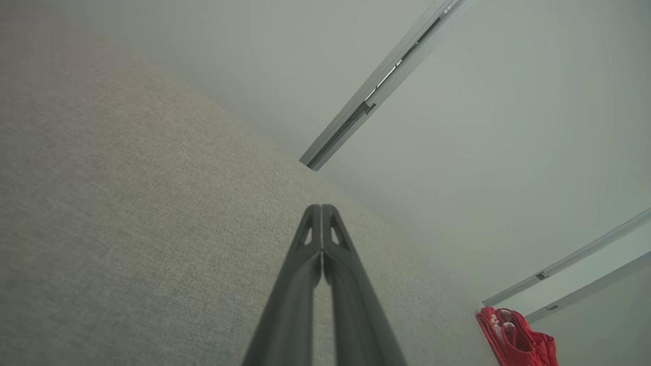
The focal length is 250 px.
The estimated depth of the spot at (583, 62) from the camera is 22.9 in.
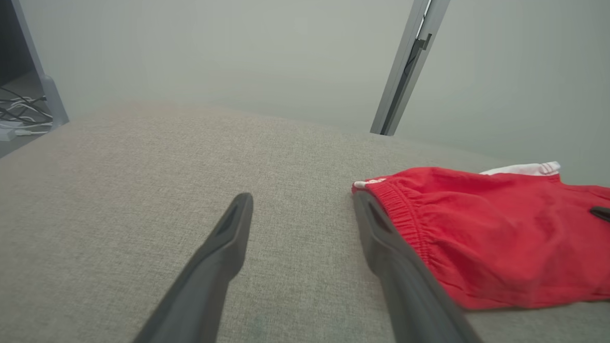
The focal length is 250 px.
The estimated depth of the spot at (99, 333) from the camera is 5.2 in.
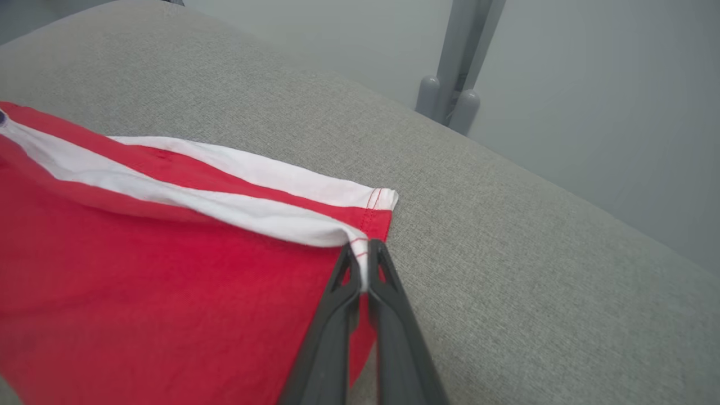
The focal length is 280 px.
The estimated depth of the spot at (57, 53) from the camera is 12.2 in.
